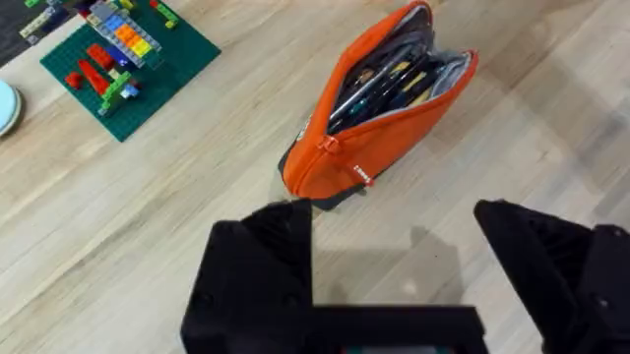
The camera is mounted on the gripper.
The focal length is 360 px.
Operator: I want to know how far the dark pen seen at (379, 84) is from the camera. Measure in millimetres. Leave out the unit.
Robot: 385
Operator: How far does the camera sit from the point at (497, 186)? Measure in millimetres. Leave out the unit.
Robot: 385
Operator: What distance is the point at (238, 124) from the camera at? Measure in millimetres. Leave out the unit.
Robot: 414
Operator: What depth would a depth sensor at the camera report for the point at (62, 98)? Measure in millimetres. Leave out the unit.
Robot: 430
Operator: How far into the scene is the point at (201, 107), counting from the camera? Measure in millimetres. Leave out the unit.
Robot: 421
